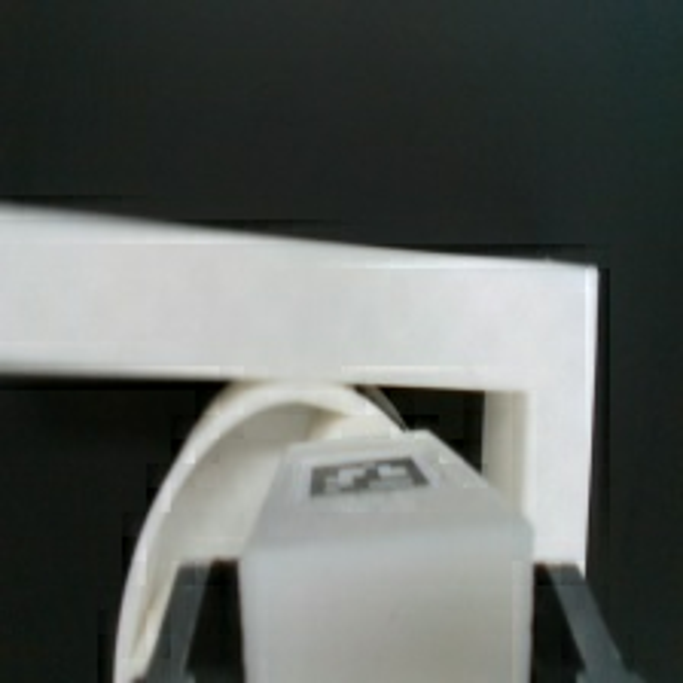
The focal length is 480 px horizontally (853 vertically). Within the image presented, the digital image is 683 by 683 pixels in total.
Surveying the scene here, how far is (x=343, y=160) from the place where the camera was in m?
0.153

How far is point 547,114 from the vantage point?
15.8 cm

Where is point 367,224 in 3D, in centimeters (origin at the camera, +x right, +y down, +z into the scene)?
(0.7, -2.0, 15.5)

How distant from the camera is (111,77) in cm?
14.4

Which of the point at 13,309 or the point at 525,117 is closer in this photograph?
the point at 13,309

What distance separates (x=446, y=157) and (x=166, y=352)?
9.2 cm

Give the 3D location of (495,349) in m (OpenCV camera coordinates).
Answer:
(0.041, 0.002, 0.131)

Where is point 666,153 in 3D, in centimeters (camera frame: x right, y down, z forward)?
(10.8, -3.5, 16.3)

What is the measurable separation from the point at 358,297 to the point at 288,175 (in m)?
0.041

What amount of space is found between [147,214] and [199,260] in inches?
1.50

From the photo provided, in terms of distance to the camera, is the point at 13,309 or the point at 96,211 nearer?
the point at 13,309

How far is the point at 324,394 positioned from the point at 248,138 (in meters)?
0.055

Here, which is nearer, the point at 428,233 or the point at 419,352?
the point at 419,352

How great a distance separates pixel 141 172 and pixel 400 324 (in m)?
0.083

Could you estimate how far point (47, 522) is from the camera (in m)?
0.152

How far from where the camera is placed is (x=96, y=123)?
145 mm

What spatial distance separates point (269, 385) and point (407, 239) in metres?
0.056

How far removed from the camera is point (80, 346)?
0.120m

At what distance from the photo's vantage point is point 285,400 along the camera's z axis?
126 millimetres

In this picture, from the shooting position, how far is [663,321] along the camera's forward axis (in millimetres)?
168

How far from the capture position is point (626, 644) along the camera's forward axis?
17.6cm
